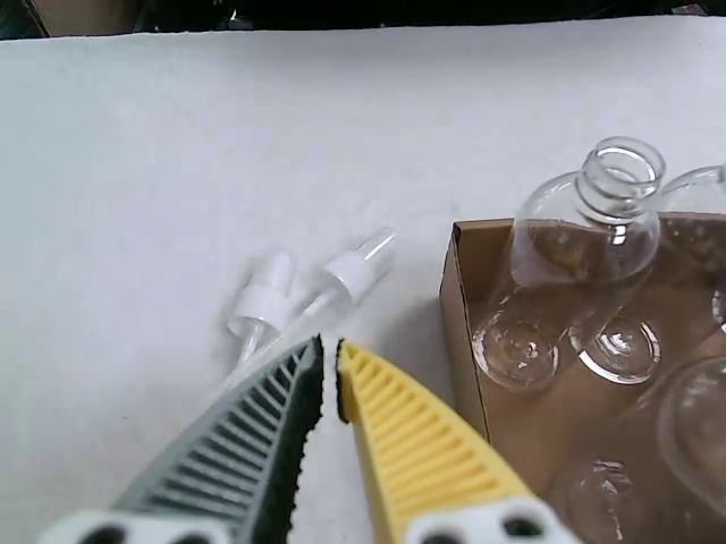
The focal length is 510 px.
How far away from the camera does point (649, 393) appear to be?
0.218 m

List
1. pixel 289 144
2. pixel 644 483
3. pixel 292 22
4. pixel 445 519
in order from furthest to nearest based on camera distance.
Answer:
pixel 292 22 → pixel 289 144 → pixel 644 483 → pixel 445 519

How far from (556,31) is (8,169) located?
0.397 meters

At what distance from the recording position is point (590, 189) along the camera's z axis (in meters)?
0.159

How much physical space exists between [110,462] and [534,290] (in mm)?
178

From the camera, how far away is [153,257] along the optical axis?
264 mm

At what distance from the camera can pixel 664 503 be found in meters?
0.191

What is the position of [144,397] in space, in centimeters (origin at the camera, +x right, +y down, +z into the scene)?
(-9.3, 5.3, 21.8)

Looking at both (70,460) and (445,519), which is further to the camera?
(70,460)

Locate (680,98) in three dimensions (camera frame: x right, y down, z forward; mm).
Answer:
(221, -123, 360)

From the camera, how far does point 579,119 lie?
343 millimetres

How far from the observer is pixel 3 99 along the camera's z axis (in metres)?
0.343

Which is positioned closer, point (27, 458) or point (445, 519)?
point (445, 519)

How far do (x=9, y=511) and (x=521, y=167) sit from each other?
30.1 cm

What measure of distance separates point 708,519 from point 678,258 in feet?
0.336

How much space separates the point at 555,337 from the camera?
234 mm

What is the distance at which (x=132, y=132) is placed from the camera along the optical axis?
1.065ft

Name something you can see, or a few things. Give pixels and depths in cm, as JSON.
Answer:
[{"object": "boxed bottle", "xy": [590, 221], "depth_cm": 16.2}, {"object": "box", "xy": [459, 294], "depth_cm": 19.6}]
